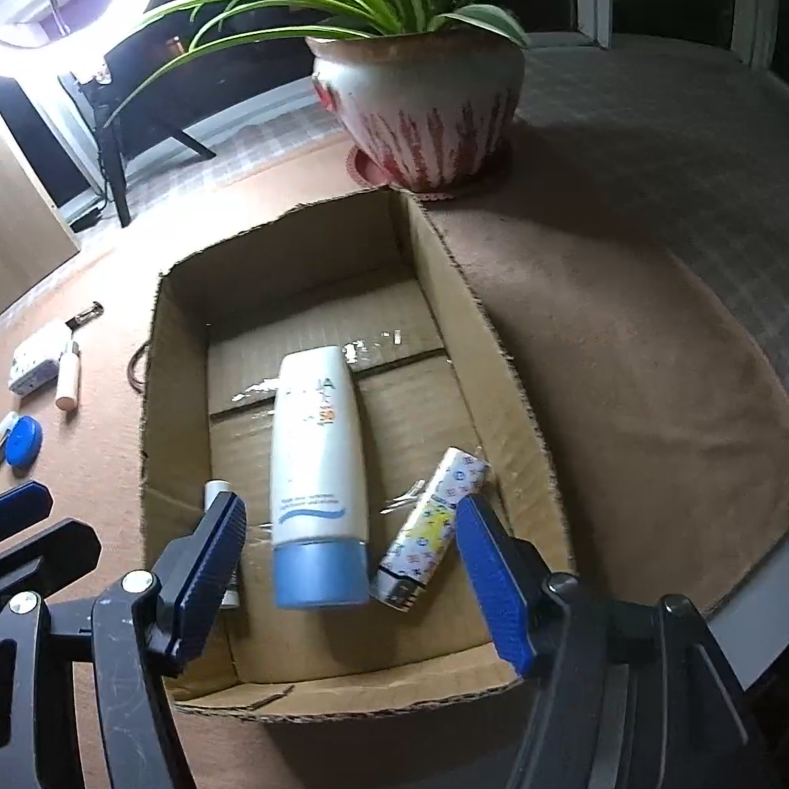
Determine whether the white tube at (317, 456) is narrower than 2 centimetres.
No.

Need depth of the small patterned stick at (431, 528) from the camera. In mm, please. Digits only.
184

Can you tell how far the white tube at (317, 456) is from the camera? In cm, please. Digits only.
19.7

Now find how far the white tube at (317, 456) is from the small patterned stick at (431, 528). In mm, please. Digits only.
63

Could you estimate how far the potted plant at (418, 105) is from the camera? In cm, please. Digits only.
22.3

